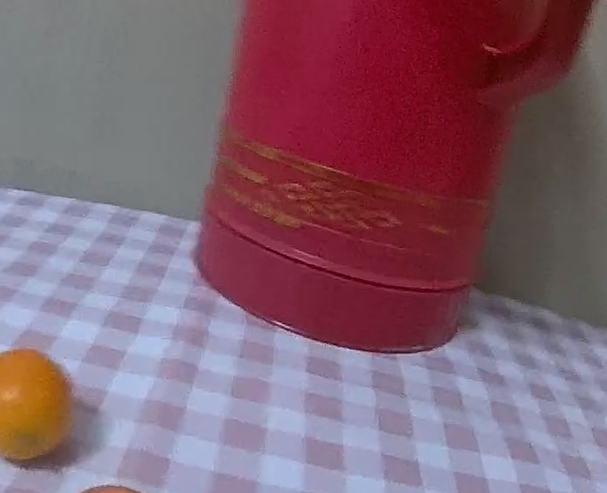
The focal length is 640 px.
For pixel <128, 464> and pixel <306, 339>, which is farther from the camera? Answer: pixel <306, 339>
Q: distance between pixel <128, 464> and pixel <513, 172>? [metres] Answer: approximately 0.335 metres
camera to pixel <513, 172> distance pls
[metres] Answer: approximately 0.432 metres
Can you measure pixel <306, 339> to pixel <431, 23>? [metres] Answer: approximately 0.154 metres
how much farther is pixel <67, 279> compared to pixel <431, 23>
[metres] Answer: approximately 0.039 metres
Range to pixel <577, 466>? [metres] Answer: approximately 0.262 metres
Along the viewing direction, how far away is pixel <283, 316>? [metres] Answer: approximately 0.304 metres
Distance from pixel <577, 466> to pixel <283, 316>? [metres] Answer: approximately 0.153 metres
